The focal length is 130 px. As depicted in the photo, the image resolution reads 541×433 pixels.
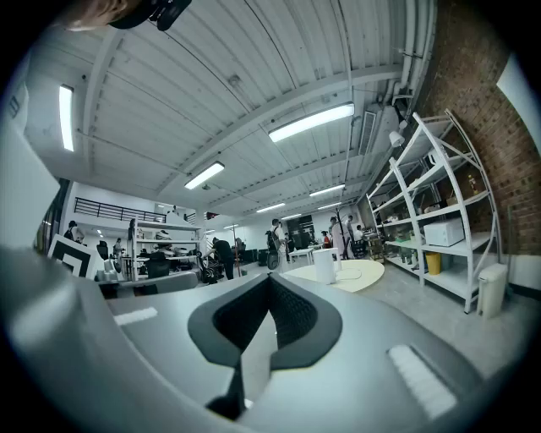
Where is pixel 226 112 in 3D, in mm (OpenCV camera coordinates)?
(-650, -1450, 1511)

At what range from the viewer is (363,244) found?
4.325m

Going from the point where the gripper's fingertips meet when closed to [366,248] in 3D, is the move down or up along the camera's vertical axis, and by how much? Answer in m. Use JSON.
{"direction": "down", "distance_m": 1.324}

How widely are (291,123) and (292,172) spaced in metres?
1.826

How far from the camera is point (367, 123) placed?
61.76 inches

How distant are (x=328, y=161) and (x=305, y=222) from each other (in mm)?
3066

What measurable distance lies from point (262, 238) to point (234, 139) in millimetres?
4199

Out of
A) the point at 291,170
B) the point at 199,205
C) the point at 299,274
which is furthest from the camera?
the point at 199,205

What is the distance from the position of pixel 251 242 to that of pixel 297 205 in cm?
254.9

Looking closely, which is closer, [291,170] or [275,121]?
[275,121]

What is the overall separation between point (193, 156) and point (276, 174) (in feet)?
6.877

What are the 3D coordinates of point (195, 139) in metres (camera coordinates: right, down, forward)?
(-1.288, -1.269, 1.820)

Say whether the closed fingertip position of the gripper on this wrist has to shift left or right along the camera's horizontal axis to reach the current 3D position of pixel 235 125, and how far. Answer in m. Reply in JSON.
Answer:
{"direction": "left", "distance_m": 0.526}

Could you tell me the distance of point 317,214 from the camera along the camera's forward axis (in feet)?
17.873

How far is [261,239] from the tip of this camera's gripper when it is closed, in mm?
5490

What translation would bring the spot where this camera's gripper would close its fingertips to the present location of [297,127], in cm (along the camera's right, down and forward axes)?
(36.8, -122.0, 141.7)

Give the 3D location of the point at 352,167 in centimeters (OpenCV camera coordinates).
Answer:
(251.8, -142.4, 348.7)

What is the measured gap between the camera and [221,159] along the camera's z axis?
247.2cm

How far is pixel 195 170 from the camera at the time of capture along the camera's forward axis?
2.595m

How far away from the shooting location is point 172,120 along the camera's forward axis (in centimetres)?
135.4

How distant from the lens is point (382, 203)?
252.5 cm

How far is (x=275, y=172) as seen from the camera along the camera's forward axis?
3288 mm

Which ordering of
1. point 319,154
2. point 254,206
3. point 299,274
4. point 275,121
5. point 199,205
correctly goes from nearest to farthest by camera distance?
point 299,274 < point 275,121 < point 319,154 < point 199,205 < point 254,206

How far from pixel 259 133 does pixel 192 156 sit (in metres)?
1.353

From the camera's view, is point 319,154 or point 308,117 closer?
point 308,117

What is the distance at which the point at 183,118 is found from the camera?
139.8 cm

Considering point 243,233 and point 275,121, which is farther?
point 243,233
